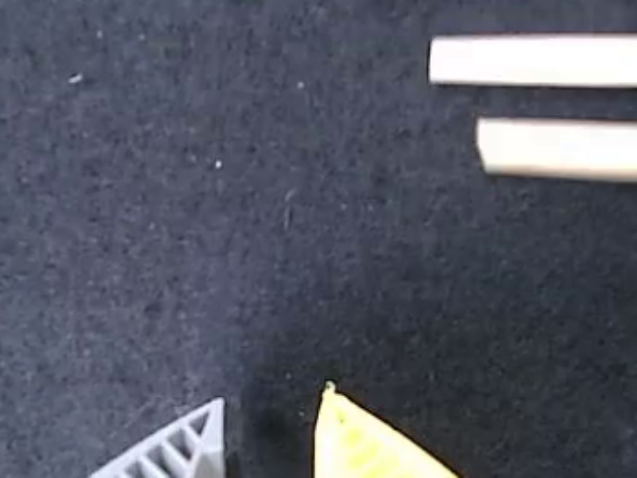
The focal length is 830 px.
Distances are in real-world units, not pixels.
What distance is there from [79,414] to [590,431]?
74mm

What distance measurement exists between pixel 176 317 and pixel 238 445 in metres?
0.021

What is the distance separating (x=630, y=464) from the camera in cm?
11.7

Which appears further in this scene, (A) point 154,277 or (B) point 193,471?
(A) point 154,277

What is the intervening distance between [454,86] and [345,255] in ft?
0.090

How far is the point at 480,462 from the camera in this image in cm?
11.9

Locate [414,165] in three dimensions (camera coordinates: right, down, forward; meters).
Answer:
(0.013, -0.010, 0.117)

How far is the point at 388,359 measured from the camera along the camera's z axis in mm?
119

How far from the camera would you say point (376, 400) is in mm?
120

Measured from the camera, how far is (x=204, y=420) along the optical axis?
114 mm

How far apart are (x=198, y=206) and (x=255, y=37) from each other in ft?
0.082

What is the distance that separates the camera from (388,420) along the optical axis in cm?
12.0

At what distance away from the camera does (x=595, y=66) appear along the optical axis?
0.375 ft

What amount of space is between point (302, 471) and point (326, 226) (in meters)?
0.036

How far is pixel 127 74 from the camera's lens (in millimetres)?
120

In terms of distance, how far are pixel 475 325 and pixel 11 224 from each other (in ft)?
0.228

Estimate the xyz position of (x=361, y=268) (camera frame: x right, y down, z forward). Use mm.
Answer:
(6, 4, 119)

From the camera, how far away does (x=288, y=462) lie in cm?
12.1

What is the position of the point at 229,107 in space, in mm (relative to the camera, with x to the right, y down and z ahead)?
(-13, -19, 119)
